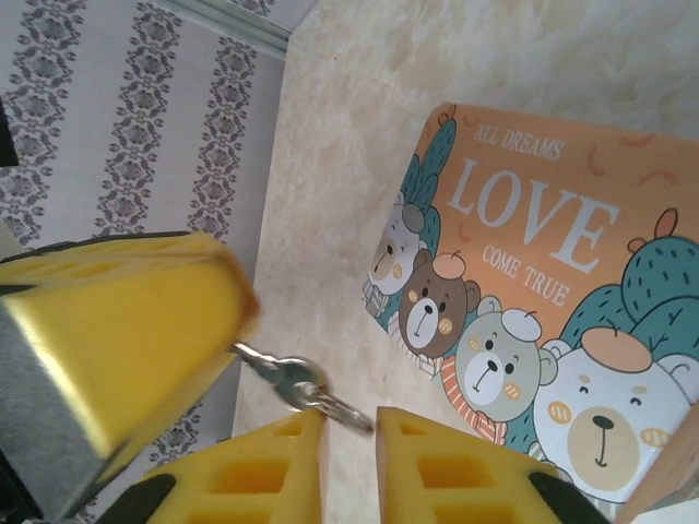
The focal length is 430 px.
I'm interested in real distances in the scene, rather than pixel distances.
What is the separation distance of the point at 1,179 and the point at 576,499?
2.496ft

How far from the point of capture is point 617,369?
5.37 inches

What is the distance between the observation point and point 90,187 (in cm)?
64.9

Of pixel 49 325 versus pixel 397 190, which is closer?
pixel 49 325

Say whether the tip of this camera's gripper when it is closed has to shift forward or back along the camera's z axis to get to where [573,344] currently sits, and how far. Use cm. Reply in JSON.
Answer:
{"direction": "forward", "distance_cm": 5.6}

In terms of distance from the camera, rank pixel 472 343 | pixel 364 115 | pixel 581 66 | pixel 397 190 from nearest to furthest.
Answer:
pixel 472 343 < pixel 581 66 < pixel 397 190 < pixel 364 115

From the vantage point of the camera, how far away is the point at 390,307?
0.804ft

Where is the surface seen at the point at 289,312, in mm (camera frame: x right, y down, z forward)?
(-77, 59, 552)

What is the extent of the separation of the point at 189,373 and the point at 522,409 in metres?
0.130

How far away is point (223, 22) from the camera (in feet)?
2.445

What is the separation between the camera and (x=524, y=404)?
16.2 centimetres

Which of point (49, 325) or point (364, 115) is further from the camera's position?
point (364, 115)

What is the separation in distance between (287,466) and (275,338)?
522 mm

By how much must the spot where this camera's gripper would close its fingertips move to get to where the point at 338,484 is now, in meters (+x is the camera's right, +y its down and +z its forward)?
(-0.011, 0.166, 0.301)

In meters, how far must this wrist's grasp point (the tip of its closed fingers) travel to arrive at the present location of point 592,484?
0.096

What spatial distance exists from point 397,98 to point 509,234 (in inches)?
10.77

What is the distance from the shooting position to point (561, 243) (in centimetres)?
16.0

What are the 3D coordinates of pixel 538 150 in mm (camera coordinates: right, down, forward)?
(78, -48, 175)

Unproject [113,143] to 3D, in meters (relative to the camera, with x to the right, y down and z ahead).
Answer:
(-0.370, -0.193, 0.666)

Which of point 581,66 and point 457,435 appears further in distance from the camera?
point 581,66

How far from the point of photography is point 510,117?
0.190 m

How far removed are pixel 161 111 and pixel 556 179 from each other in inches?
27.61

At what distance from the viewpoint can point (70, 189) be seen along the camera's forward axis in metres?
0.636

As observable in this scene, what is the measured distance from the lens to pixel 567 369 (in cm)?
15.1

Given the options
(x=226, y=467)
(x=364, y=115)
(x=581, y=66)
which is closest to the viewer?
(x=226, y=467)

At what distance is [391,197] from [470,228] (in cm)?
19.7

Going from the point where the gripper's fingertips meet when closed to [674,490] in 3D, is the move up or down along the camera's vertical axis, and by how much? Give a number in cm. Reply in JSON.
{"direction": "down", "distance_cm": 4.5}
